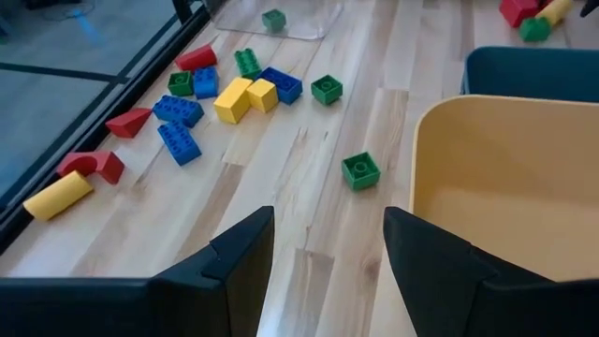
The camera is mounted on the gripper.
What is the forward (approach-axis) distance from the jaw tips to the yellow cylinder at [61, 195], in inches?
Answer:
~8.6in
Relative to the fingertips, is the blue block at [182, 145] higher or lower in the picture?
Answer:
higher
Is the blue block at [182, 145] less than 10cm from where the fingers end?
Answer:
no
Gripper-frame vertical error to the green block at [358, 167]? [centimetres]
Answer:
5.5cm down
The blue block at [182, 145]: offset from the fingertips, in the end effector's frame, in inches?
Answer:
6.3in left, 1.7in down, 10.6in forward
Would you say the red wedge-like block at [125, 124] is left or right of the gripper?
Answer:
left
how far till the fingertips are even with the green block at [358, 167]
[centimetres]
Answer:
~22.0cm
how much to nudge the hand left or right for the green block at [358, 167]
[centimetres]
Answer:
5.2cm right
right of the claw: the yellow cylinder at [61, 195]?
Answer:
no
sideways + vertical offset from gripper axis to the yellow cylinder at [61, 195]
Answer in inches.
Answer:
11.4in left, 3.5in down
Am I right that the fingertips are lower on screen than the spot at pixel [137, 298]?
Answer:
no
